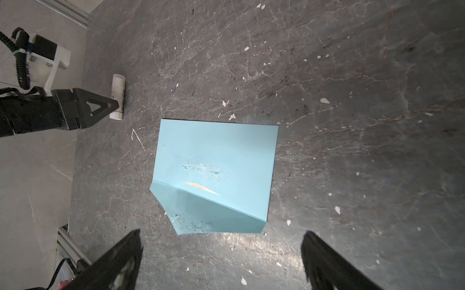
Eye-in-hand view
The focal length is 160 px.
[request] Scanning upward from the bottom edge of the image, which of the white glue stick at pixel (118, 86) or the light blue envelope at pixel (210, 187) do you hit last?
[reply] The white glue stick.
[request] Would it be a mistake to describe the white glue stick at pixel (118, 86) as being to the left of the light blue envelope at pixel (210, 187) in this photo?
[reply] No.
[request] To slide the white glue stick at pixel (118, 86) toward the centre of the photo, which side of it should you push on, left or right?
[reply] Left.
